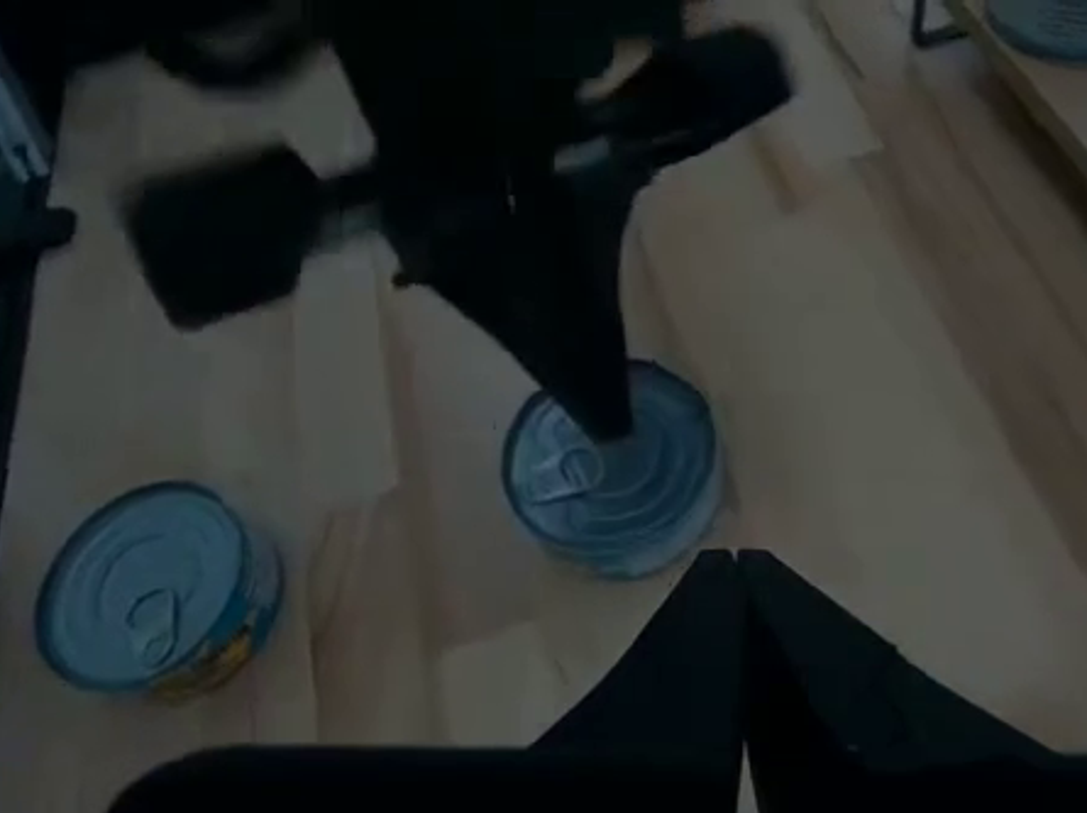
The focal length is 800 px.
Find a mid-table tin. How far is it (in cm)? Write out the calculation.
Pixel: (611, 469)
Opposite edges: (514, 510), (717, 440)
Apparent size = sqrt((717 - 514)^2 + (510 - 440)^2) = 215 px
Actual size: about 8.4 cm
Distance from the camera = focal length * actual size / apparent size = 800 * 8.4 / 215 = 31.3 cm
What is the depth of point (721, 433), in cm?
34.7
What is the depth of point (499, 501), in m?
0.34
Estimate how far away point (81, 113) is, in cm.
53.3
